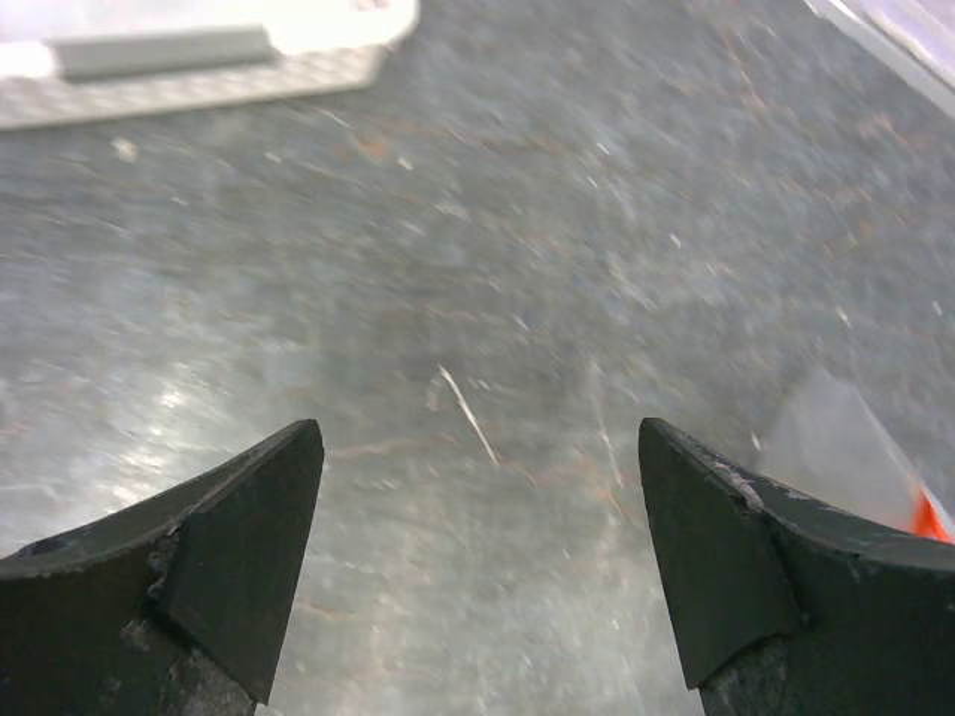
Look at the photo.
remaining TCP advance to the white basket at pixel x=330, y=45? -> 7.1 inches
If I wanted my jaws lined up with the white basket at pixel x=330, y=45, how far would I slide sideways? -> left by 2.5 inches
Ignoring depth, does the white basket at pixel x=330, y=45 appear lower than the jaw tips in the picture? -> no
